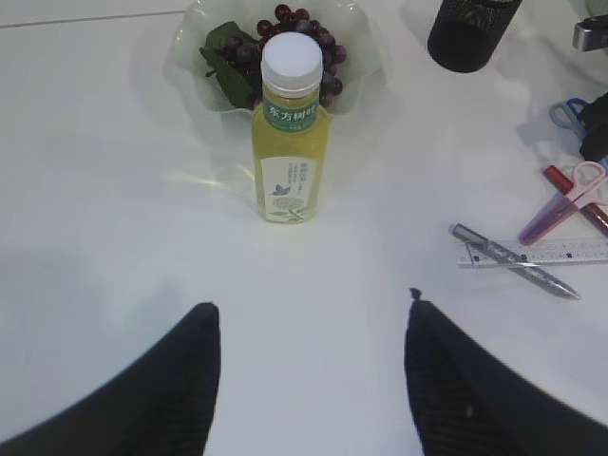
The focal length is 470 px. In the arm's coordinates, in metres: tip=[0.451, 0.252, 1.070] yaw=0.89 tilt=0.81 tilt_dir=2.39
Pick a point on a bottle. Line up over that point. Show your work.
Bottle: pixel (290, 121)
Where the gripper would land: (281, 405)
Error right in the picture ≈ -0.004 m
Error up in the picture ≈ 0.178 m
Picture right, in the arm's axes = (cos(yaw), sin(yaw)) = (cos(0.89), sin(0.89)) = (0.629, 0.777)
Picture up, in the arm's axes = (-sin(yaw), cos(yaw)) = (-0.777, 0.629)
Move = error right × picture right + error up × picture up = -0.004 × (0.629, 0.777) + 0.178 × (-0.777, 0.629) = (-0.141, 0.109) m
New position = tip + move = (0.451, 0.252) + (-0.141, 0.109) = (0.310, 0.361) m
Distance to move = √((-0.141)² + 0.109²) = 0.178 m
Lined up already (within 0.02 m)? 0.178 ≥ 0.02, so no
